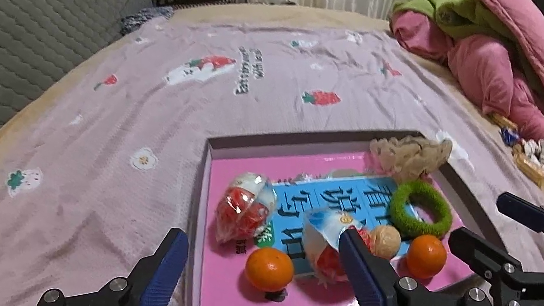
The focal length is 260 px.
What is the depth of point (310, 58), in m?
0.60
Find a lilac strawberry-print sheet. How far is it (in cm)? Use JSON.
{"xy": [196, 97], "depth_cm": 42.8}
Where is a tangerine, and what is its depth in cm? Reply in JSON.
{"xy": [269, 269], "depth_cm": 17.8}
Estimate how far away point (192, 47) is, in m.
0.64
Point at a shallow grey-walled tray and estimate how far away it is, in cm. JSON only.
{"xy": [198, 225], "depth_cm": 22.3}
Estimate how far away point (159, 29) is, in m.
0.77
